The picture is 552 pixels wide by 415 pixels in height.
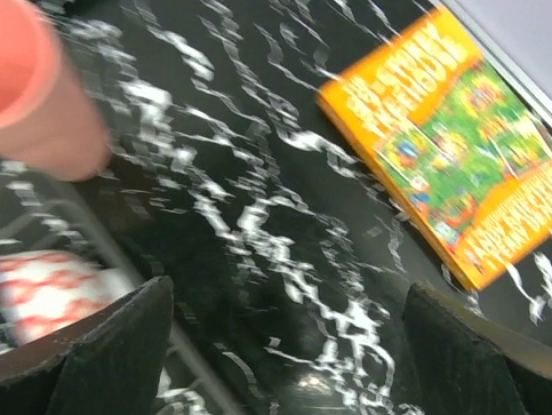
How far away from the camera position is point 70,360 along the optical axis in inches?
3.29

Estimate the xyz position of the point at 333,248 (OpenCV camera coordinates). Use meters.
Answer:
(0.046, 0.033, 0.358)

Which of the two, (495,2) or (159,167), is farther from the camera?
(495,2)

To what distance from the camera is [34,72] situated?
324 mm

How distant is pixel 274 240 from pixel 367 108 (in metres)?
0.130

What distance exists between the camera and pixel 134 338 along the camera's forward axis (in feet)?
0.373

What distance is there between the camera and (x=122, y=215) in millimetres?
364

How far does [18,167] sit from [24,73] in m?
0.086

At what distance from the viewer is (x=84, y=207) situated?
0.365 meters

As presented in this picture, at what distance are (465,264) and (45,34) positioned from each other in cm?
31.6

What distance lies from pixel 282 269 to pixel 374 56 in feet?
0.624

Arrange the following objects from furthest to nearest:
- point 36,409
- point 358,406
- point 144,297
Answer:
point 358,406
point 144,297
point 36,409

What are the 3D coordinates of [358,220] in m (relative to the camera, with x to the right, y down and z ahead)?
(0.067, 0.011, 0.364)

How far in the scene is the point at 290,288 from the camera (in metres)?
0.350

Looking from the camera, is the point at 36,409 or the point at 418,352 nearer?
the point at 36,409

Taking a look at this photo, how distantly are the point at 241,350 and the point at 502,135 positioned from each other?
26.8 centimetres

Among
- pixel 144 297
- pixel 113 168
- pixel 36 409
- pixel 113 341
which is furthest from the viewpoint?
pixel 113 168

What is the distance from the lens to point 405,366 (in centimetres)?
33.5

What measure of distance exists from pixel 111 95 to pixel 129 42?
0.171 feet

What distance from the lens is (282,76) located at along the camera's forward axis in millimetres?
397

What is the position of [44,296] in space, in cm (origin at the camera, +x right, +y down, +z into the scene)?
(-12.1, 4.6, 23.3)

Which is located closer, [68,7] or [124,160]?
[124,160]

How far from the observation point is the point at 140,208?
36.5 cm
